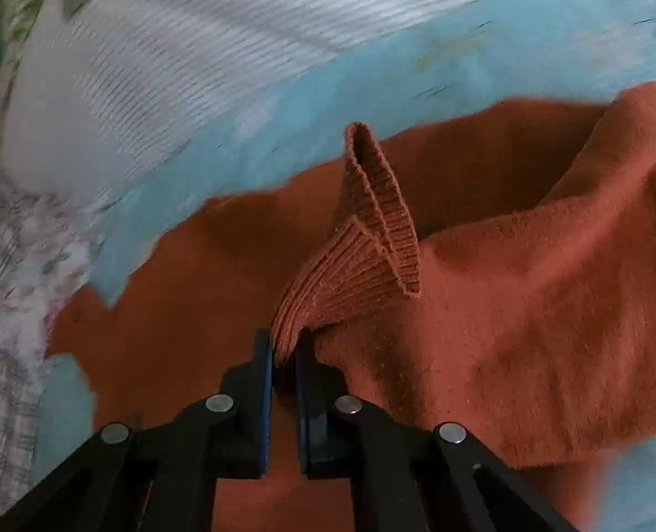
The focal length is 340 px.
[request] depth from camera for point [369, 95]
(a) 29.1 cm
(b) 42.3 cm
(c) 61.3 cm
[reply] a
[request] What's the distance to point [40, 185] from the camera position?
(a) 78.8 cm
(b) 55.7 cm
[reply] b
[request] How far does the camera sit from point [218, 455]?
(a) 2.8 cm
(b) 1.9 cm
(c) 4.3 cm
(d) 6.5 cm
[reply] d
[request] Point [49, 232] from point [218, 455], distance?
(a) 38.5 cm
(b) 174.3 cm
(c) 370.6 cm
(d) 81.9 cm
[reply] d
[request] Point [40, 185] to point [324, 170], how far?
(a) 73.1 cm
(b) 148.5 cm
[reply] a
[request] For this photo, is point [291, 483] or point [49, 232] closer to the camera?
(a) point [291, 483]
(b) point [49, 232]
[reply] a
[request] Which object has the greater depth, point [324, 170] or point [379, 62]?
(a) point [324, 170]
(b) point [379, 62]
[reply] b
